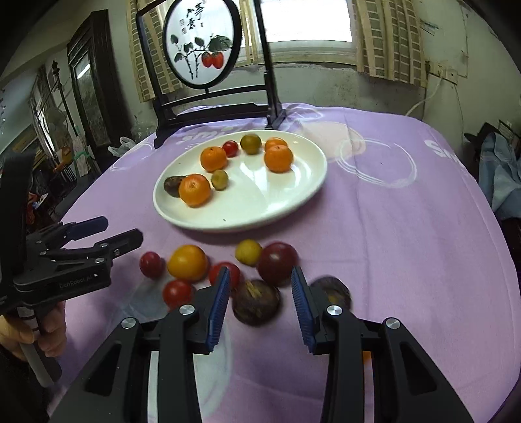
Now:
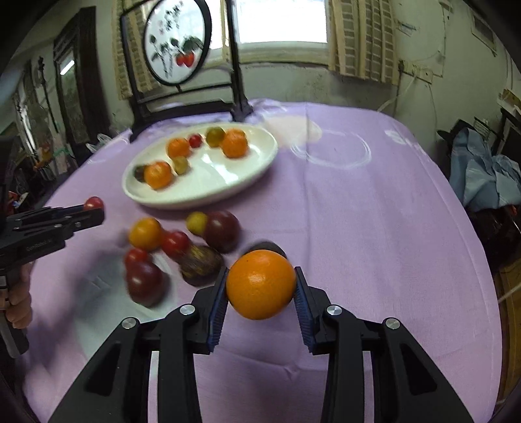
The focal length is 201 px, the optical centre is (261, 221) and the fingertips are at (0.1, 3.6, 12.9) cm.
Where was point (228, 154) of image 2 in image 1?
[272, 168]
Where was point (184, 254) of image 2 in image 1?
[237, 291]
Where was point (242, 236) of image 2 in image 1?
[299, 267]
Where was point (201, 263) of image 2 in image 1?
[259, 304]
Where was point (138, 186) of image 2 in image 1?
[171, 202]
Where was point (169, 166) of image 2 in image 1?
[206, 180]
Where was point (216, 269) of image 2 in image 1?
[275, 311]
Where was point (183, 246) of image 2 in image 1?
[235, 281]
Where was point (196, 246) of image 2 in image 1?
[250, 282]
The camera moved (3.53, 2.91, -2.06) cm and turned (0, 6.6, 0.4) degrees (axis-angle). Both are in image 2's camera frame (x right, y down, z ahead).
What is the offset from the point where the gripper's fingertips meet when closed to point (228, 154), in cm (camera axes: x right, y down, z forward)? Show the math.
In image 1: (272, 168)
Lens distortion: too large to triangulate
Estimated depth ≈ 31.1 cm
Right of the camera ≈ -5.4 cm
Down from the camera ≈ -11.0 cm
From the fingertips = (right, down, depth) - fingertips = (-5.4, -11.0, 31.1) - (0.1, 3.6, 12.9) = (-5.5, -14.6, 18.2) cm
If I closed now, would that point be between the fingertips? no
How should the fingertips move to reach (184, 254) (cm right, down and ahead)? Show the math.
In image 1: (237, 291)
Lens distortion: small
Corrected for the turn = (237, 291) rotated by (0, -6.6, -0.4) degrees = (214, 293)
Parallax in y = 293 - 254 = 39 px
Pixels from centre = 293 - 221 = 72 px
Depth = (focal length · move down - pixels from centre · move ahead) / parallax = (201 · 2.91 - 72 · (-2.06)) / 39 = (584.91 - (-148.32)) / 39 = 733.23 / 39 = 18.8 cm
Right of the camera ≈ -7.7 cm
Down from the camera ≈ 3.2 cm
From the fingertips = (right, down, depth) - fingertips = (-7.7, 3.2, 18.8) - (0.1, 3.6, 12.9) = (-7.8, -0.4, 5.9) cm
If I closed now, would that point be between the fingertips? no
